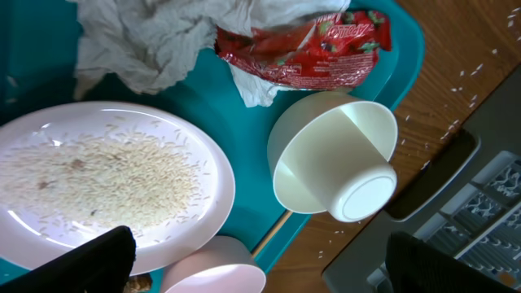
In the gripper's own frame, what's the up/down move from the current aim to the teal tray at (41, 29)?
Roughly 67 mm up.
Do you know how far the fingertips are from the red wrapper?
My estimate: 146 mm.
If the gripper moves 400 mm in the direction it points, is it still short of the wooden stick, or not? True or false?
False.
Teleop check — nudging the hand 41 mm forward, would it still be short of the teal tray? True or false?
True.
How should I move, left or right, to get my gripper in line with the teal tray?
Left, no doubt.
